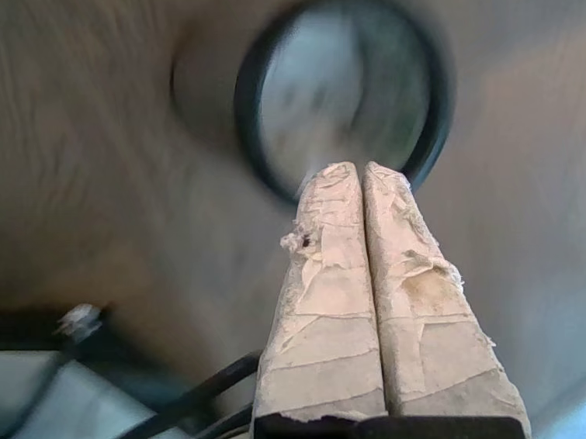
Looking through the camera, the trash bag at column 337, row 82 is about 55 cm away.
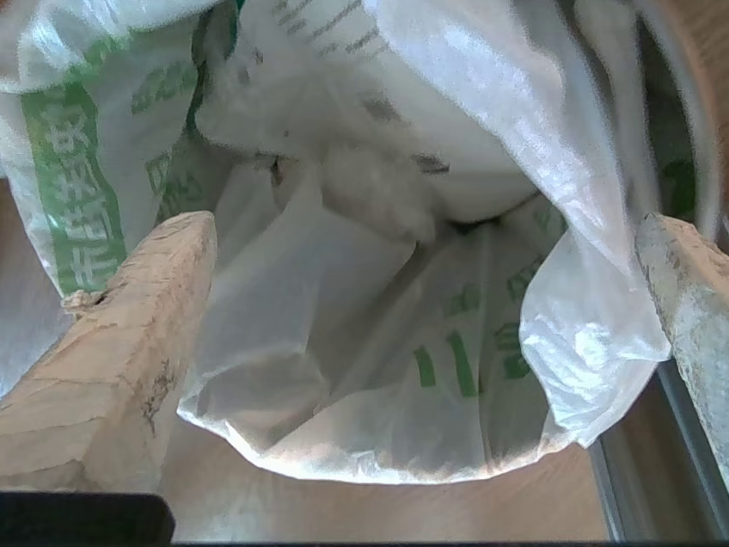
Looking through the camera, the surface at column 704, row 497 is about 33 cm away.
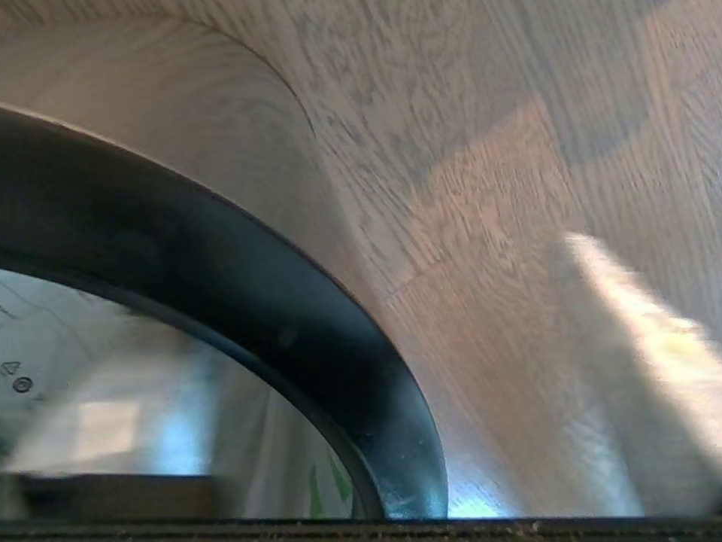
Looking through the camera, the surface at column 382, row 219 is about 45 cm away.
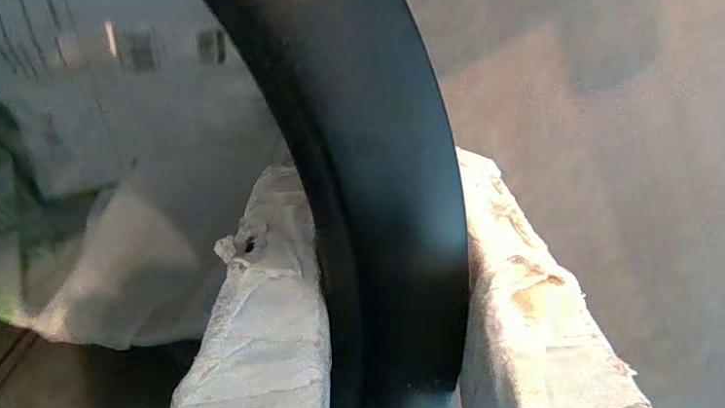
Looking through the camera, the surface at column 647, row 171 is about 66 cm away.
